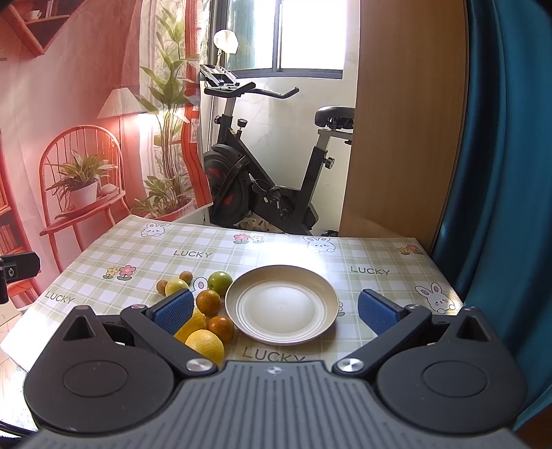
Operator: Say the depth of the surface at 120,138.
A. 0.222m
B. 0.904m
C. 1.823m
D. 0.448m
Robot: B
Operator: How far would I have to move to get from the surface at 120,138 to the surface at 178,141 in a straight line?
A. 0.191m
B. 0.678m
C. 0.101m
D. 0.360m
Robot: D
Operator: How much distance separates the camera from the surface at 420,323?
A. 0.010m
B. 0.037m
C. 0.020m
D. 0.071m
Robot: D
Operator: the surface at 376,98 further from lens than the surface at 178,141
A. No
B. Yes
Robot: A
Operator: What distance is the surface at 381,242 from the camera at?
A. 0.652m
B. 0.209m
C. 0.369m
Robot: A
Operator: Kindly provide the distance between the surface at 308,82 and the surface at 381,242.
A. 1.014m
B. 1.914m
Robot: A
